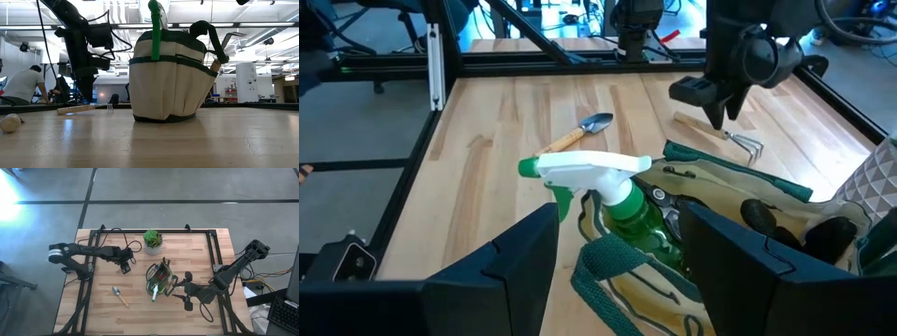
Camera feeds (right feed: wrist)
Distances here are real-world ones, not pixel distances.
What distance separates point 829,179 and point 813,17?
0.246 m

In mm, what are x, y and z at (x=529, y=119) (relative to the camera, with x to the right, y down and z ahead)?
(-112, -80, 514)

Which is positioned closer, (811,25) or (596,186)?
(596,186)

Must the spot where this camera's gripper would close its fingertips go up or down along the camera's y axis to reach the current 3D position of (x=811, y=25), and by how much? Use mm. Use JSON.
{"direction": "up", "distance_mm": 166}

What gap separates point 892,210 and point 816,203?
4.1 cm

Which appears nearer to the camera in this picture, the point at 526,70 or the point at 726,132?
the point at 726,132

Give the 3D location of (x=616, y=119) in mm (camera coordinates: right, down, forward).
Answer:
(35, -81, 522)

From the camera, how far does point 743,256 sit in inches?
2.74

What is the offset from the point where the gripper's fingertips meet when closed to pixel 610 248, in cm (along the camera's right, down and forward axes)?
(-0.2, 3.0, 7.3)

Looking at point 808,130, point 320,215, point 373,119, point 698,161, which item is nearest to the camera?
point 698,161

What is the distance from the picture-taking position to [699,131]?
508 mm

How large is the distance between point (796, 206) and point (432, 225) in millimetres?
375

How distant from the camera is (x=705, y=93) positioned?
373 millimetres

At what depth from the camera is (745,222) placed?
0.775 feet

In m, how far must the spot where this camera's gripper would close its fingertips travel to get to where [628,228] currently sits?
0.125

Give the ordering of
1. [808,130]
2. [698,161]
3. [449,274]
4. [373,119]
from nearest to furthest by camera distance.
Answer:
[449,274]
[698,161]
[808,130]
[373,119]

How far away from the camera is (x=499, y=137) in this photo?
47.9 centimetres

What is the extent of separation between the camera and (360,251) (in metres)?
0.295

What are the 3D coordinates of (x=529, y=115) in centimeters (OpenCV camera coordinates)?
(-11.4, -8.8, 52.2)

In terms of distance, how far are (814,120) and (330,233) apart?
1.721 m

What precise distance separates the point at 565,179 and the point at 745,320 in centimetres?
15.8

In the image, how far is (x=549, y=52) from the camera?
1.927ft

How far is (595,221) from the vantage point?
223 millimetres

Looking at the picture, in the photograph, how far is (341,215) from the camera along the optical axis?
1.338 meters

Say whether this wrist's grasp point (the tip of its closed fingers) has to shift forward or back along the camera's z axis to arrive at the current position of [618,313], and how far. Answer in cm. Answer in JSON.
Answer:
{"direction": "forward", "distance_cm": 6.4}

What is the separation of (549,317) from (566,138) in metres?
0.257

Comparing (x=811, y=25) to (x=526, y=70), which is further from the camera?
(x=526, y=70)
